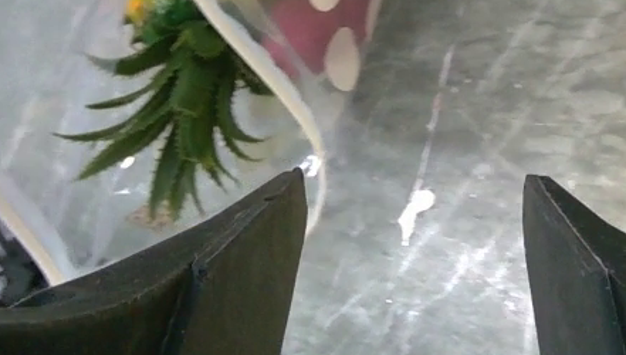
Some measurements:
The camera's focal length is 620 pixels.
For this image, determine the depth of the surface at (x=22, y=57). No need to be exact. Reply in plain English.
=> About 56 cm from the camera.
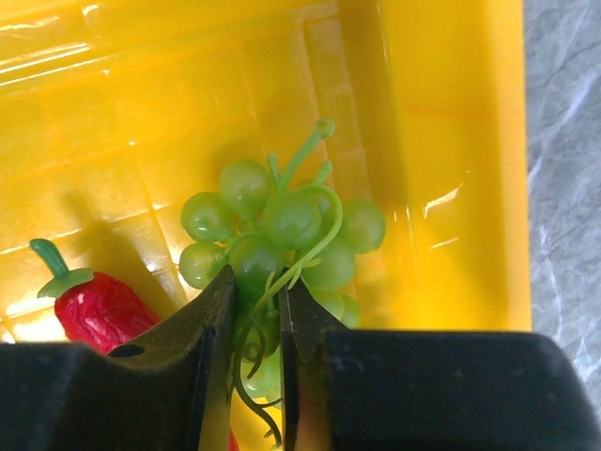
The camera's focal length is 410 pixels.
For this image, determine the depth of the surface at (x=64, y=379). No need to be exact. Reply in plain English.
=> About 3 cm from the camera.
